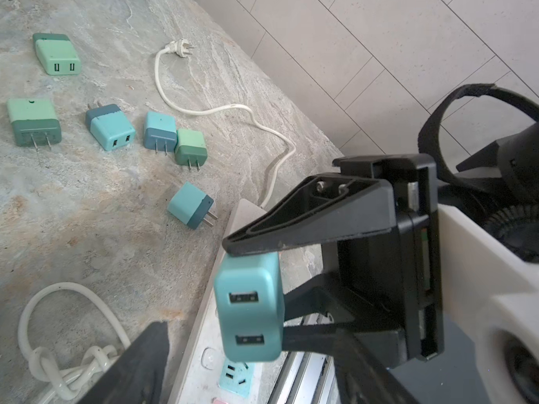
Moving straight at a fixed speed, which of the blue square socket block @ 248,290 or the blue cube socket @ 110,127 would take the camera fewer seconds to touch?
the blue square socket block

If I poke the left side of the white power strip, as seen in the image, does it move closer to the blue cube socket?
no

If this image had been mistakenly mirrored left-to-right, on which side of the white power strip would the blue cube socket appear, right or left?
right

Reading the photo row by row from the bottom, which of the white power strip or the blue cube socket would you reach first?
the white power strip

